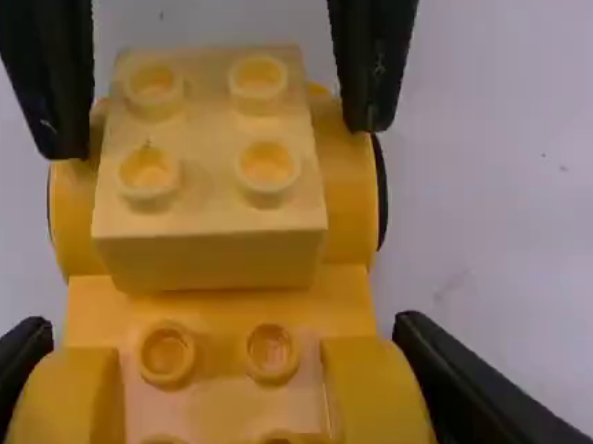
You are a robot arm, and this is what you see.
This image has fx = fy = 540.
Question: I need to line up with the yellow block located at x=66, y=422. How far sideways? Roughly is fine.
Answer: Left 0.02 m

